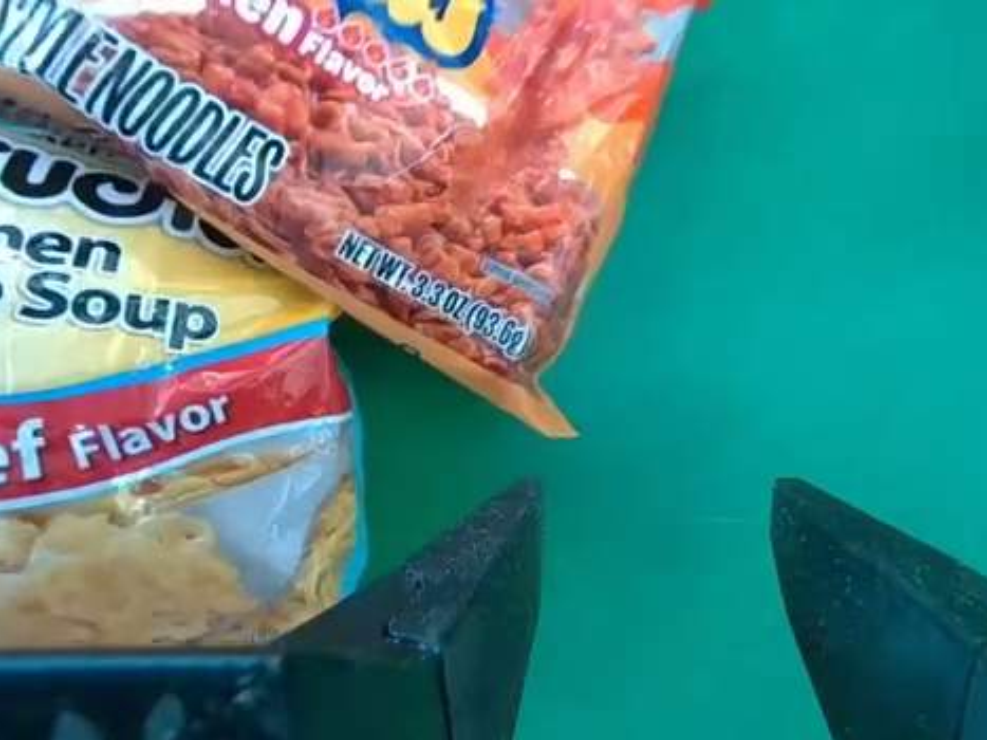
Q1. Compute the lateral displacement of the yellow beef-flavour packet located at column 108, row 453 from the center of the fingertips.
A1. left 8.8cm

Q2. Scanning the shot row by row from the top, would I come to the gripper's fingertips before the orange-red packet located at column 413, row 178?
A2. no

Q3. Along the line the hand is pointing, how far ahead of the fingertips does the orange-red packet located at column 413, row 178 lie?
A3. 3.4cm

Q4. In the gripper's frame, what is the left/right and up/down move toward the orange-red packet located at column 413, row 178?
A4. left 4.4cm and up 4.9cm

